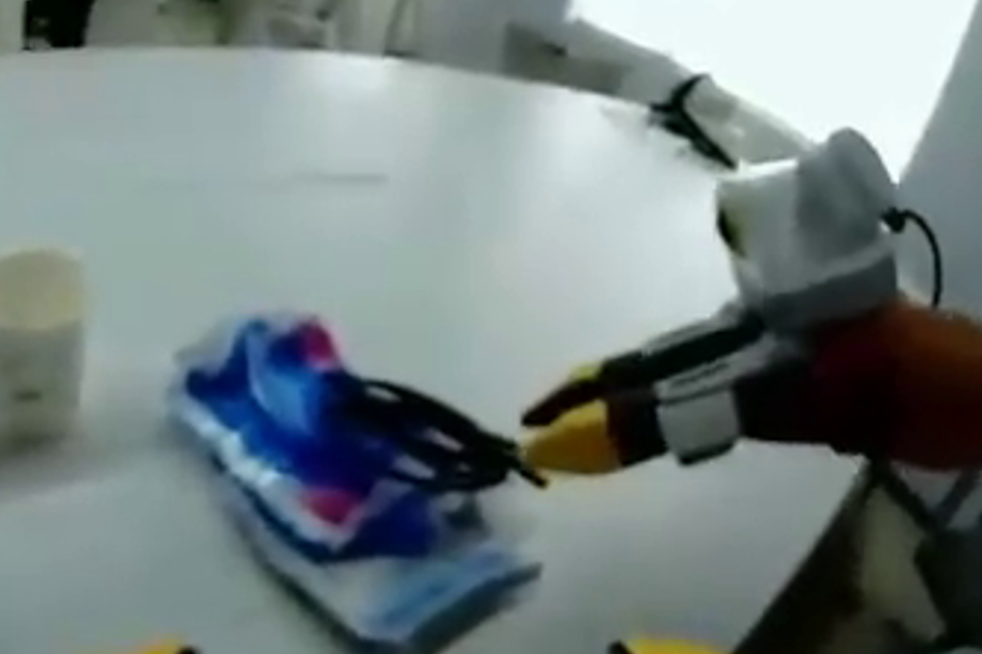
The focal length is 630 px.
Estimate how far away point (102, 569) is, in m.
0.259
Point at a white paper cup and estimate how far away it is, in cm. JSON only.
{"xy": [25, 297], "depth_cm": 27.6}
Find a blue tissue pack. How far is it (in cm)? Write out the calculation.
Position in the image: (400, 563)
Opposite edges: (257, 554), (383, 441)
Apparent span = sqrt((383 - 257)^2 + (554 - 441)^2) = 169 px
True span: about 8.2 cm
Depth = focal length * true span / apparent span = 630 * 8.2 / 169 = 30.6 cm
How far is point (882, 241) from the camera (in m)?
0.193
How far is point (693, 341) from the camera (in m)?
0.274
